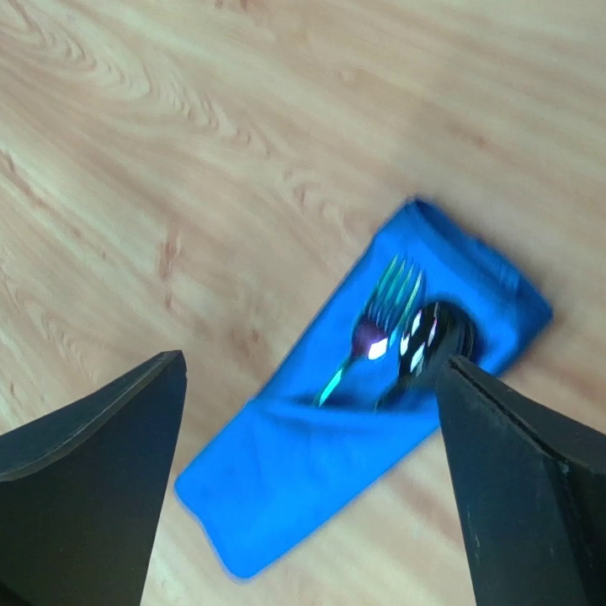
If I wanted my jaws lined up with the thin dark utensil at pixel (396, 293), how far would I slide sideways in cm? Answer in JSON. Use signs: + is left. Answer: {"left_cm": -4.3}
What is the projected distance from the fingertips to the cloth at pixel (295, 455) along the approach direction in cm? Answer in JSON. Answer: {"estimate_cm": 4.5}
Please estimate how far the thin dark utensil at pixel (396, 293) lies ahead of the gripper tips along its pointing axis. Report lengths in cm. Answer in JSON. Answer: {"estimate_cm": 9.1}
